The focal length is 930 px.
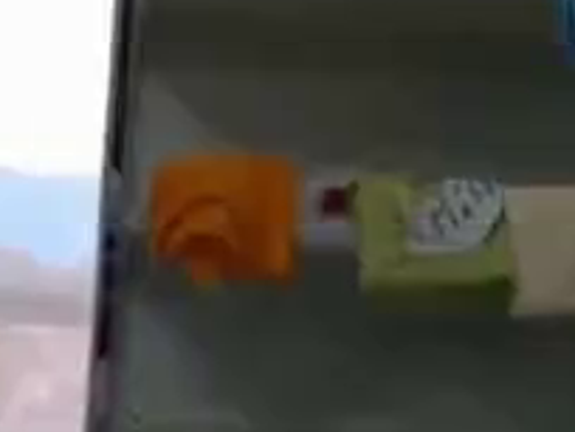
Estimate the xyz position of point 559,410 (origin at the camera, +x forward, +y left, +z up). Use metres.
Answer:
(1.662, -0.445, -0.332)

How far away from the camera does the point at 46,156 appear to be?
1.725 meters

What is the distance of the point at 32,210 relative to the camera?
171.7 centimetres

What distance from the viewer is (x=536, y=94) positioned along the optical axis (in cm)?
170.1

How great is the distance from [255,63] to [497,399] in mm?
692

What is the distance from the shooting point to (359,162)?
164.4cm

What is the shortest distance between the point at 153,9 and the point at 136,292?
456 millimetres

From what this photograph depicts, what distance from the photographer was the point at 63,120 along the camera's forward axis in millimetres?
1730

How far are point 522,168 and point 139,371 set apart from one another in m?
0.724

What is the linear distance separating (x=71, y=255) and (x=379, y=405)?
0.615 m

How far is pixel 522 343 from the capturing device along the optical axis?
5.427 ft

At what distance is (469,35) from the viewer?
1.613 metres

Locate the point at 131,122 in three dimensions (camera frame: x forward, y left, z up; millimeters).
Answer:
(1580, 266, 156)

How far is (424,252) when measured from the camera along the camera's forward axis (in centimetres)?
122.4

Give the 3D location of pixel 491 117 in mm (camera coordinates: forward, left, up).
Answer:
(1686, -323, 155)

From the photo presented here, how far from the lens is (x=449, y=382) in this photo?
64.17 inches
